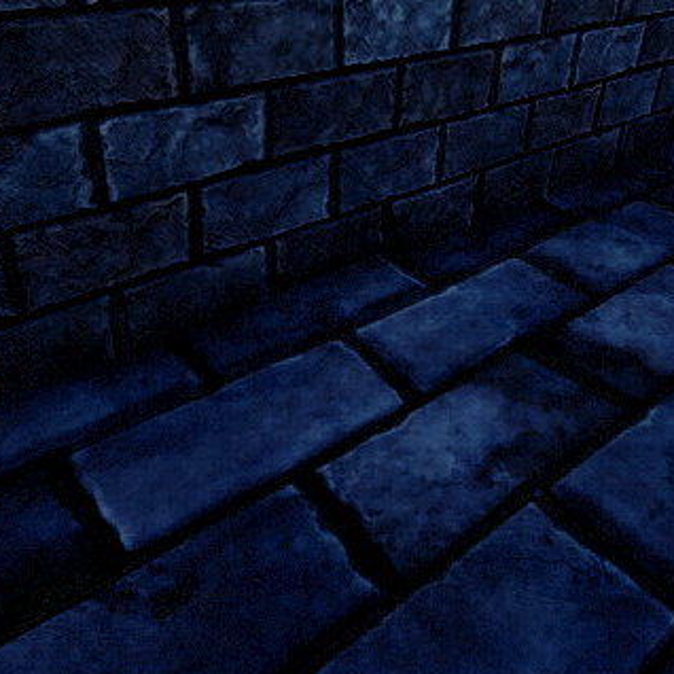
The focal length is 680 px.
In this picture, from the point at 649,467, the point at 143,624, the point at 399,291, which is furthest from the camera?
the point at 399,291

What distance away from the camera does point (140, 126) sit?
4.10 feet

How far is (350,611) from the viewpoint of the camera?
1.07 metres

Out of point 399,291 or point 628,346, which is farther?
point 399,291

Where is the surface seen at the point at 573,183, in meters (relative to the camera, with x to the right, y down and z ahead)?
(0.83, -0.55, 2.32)

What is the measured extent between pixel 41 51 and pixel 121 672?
3.08 ft

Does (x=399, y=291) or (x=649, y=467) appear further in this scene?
(x=399, y=291)

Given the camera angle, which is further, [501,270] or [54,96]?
[501,270]

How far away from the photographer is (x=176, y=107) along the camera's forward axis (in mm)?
1273

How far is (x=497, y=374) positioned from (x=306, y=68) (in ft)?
2.58

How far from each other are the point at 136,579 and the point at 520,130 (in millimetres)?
1575

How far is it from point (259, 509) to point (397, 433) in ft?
1.01

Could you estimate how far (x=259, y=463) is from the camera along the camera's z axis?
1.29 metres

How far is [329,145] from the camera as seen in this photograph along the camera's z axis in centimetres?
156

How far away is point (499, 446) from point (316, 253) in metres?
0.67

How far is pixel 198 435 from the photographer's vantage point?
1.33 metres

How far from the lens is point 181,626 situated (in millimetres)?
1047

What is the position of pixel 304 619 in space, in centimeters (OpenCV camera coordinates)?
(-5, 39, 105)

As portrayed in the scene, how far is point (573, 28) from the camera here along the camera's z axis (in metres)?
1.90

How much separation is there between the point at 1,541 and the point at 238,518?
38cm

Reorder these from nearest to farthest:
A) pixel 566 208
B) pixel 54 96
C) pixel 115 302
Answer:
pixel 54 96 < pixel 115 302 < pixel 566 208

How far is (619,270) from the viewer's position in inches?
72.1

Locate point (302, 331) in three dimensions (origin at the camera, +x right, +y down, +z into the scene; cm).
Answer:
(-8, -2, 159)
